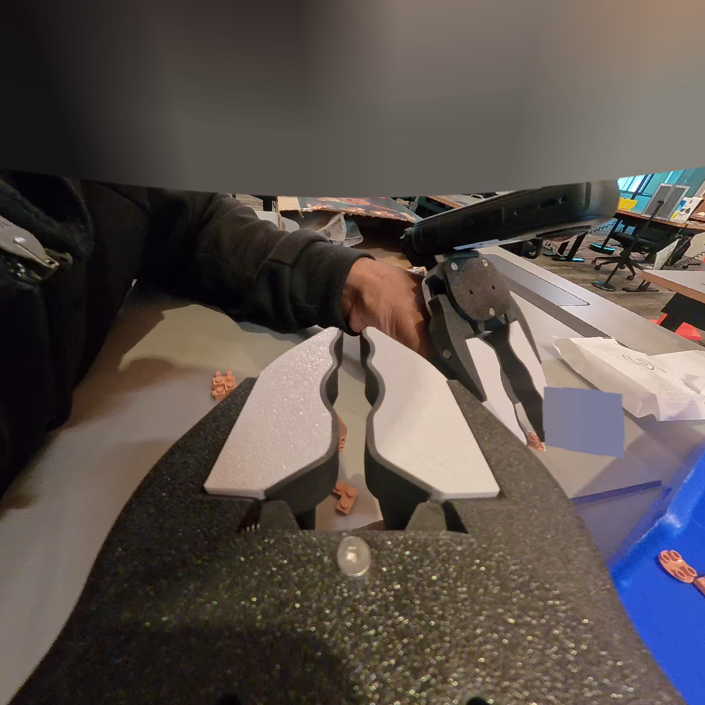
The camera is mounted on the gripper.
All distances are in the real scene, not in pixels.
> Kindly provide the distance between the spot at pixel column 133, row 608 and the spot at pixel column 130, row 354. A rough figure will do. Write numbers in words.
twenty-seven centimetres
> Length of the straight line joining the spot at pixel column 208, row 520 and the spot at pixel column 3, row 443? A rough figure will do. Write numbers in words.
eighteen centimetres
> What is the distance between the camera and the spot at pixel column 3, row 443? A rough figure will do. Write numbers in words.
fifteen centimetres
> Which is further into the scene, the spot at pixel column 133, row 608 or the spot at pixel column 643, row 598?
the spot at pixel column 643, row 598
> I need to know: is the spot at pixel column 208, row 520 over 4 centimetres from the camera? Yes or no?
yes
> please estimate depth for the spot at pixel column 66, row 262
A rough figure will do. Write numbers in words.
sixteen centimetres
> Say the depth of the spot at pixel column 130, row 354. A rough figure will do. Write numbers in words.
twenty-six centimetres
